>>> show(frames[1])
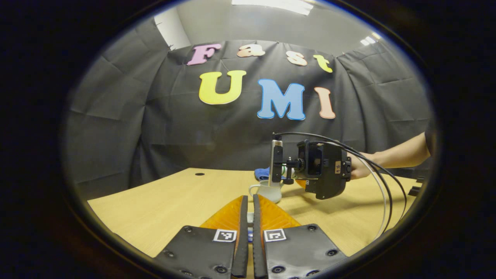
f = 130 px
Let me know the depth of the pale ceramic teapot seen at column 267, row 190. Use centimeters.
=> Roughly 35.5 cm from the viewpoint.
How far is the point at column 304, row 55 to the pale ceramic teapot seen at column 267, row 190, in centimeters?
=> About 134.6 cm apart.
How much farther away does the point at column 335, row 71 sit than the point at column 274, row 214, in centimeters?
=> Just about 76.6 cm.
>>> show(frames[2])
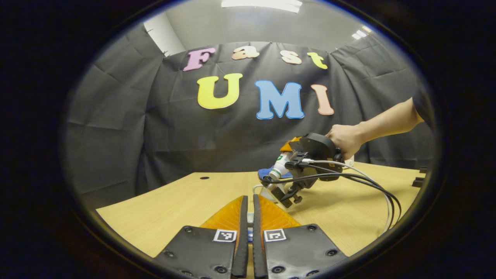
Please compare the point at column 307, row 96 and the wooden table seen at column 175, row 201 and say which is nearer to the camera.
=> The wooden table seen at column 175, row 201 is closest.
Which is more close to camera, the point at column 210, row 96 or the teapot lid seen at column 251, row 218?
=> That's the teapot lid seen at column 251, row 218.
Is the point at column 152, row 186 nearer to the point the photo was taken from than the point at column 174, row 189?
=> no
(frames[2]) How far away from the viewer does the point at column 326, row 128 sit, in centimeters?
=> About 86.2 cm from the camera.
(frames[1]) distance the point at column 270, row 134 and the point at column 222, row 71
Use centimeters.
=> 68.2 cm or so.
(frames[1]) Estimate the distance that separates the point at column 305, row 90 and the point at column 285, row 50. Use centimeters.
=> Looks like 52.9 cm.
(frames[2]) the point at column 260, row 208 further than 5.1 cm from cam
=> yes
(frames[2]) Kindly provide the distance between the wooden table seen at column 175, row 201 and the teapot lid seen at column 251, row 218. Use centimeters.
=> roughly 44.8 cm
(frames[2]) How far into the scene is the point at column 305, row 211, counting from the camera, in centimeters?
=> Depth: 28.2 cm.
